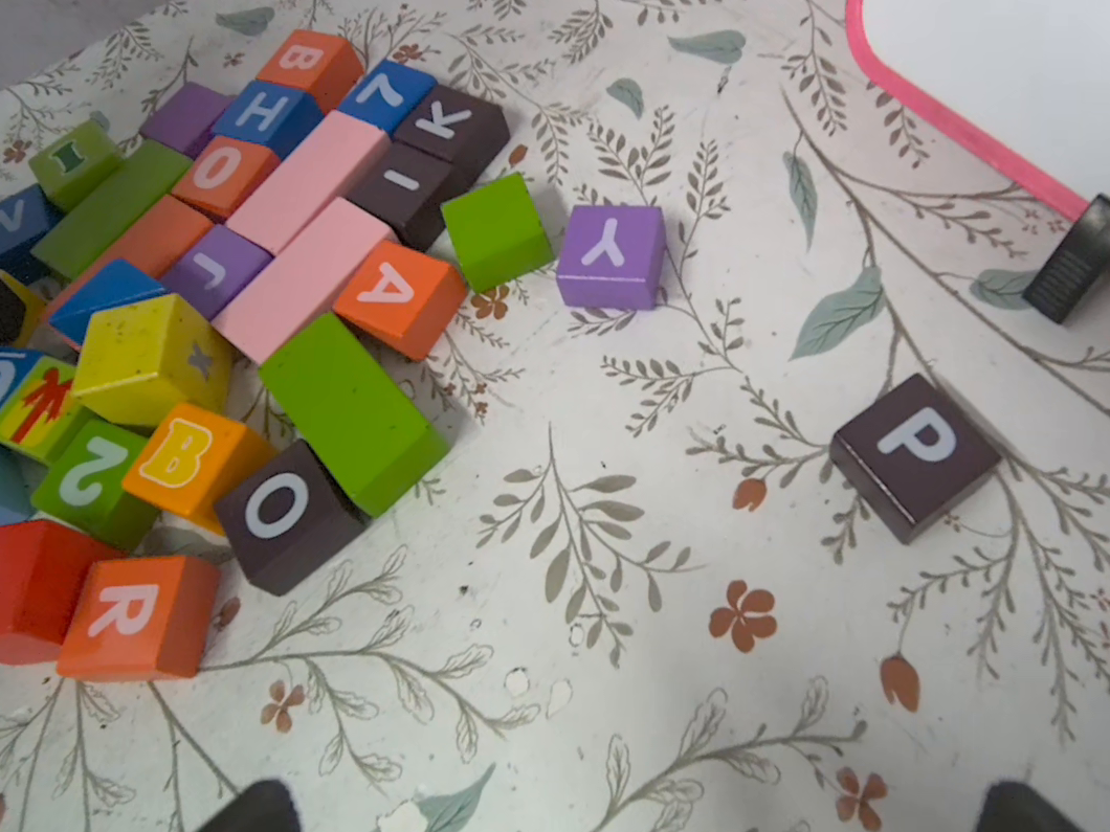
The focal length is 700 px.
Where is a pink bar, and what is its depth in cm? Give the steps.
Location: (346, 144)
Edge pixels: (252, 241), (367, 122)
Size in the image = sqrt((367 - 252)^2 + (241 - 122)^2) = 165 px
Real size ≈ 5.9 cm
Depth = focal length * real size / size in the image = 700 * 5.9 / 165 = 25.0 cm
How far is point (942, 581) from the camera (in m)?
0.178
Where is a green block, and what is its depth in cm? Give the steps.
Location: (367, 428)
Edge pixels: (312, 448), (391, 379)
Size in the image = sqrt((391 - 312)^2 + (448 - 379)^2) = 105 px
Real size ≈ 2.9 cm
Depth = focal length * real size / size in the image = 700 * 2.9 / 105 = 19.3 cm
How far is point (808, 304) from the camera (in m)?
0.221
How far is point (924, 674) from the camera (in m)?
0.169
